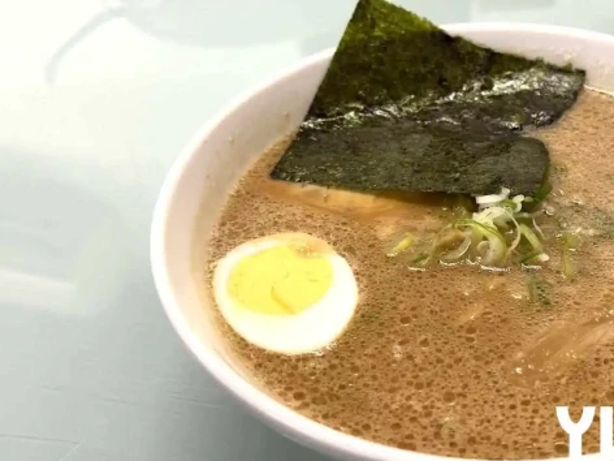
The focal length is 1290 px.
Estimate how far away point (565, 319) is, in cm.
39.7
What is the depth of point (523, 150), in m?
0.463
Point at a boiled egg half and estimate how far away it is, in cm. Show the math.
Pixel: (285, 292)
Endpoints: (212, 280), (355, 305)
Apparent size = √((355 − 212)² + (305 − 280)²) = 145 px
Actual size ≈ 4.6 cm
Distance from the camera = focal length × actual size / apparent size = 1290 × 4.6 / 145 = 40.9 cm
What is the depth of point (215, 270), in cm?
41.5
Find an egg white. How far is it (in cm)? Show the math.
Pixel: (295, 324)
Endpoints: (213, 289), (353, 315)
Apparent size = √((353 − 213)² + (315 − 289)²) = 142 px
Actual size ≈ 4.3 cm
Distance from the camera = focal length × actual size / apparent size = 1290 × 4.3 / 142 = 39.1 cm
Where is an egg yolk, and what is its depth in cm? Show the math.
Pixel: (280, 280)
Endpoints: (228, 287), (331, 274)
Apparent size = √((331 − 228)² + (287 − 274)²) = 104 px
Actual size ≈ 3.3 cm
Distance from the camera = focal length × actual size / apparent size = 1290 × 3.3 / 104 = 40.9 cm
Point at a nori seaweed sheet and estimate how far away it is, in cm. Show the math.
Pixel: (424, 112)
Endpoints: (307, 112), (573, 102)
Apparent size = √((573 − 307)² + (112 − 102)²) = 266 px
Actual size ≈ 9.9 cm
Distance from the camera = focal length × actual size / apparent size = 1290 × 9.9 / 266 = 48.0 cm
